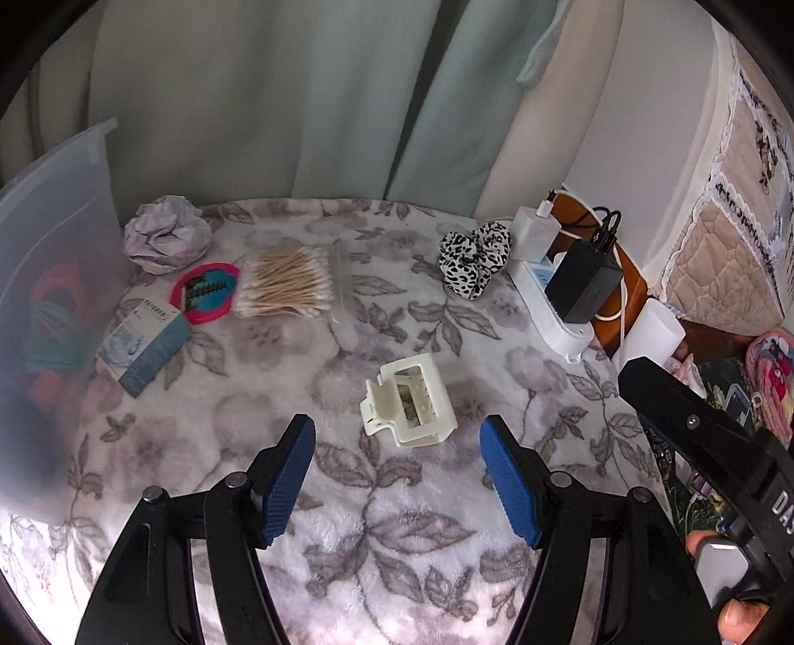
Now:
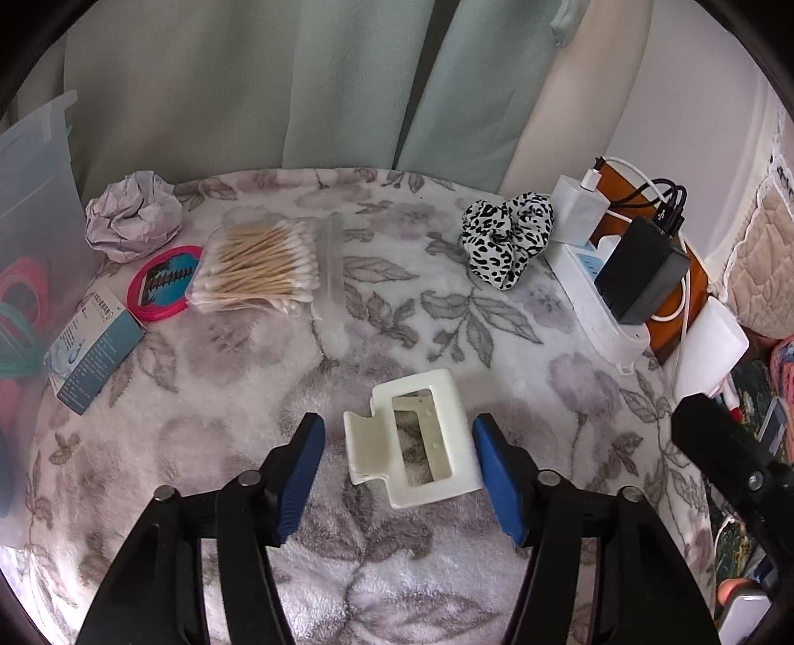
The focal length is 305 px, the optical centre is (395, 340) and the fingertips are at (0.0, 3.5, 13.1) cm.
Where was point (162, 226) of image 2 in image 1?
[195, 245]
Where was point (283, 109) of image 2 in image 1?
[295, 146]
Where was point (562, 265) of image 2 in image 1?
[520, 278]
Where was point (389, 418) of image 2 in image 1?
[393, 386]
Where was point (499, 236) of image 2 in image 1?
[467, 259]
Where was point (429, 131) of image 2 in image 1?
[415, 167]
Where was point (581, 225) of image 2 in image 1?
[537, 245]
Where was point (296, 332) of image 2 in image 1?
[317, 331]
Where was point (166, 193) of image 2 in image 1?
[196, 216]
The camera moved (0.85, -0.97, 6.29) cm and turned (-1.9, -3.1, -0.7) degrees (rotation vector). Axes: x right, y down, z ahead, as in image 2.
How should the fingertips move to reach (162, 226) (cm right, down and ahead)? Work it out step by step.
Same point in image 1: (195, 245)
Lens distortion: too large to triangulate
Depth by eye ≈ 17.0 cm
Right of the camera ≈ -17.8 cm
Down from the camera ≈ -8.7 cm
From the fingertips = (right, down, depth) - fingertips = (-17.8, -8.7, 17.0) - (0.0, 3.5, 13.1) = (-17.8, -12.2, 3.9) cm
Between the fingers? no
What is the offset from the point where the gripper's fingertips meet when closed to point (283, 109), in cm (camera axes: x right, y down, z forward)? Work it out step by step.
Same point in image 1: (295, 146)
Lens distortion: too large to triangulate
Depth by eye ≈ 19.4 cm
Right of the camera ≈ -9.7 cm
Down from the camera ≈ -20.1 cm
From the fingertips = (right, down, depth) - fingertips = (-9.7, -20.1, 19.4) - (0.0, 3.5, 13.1) = (-9.7, -23.6, 6.3) cm
Between the fingers? no
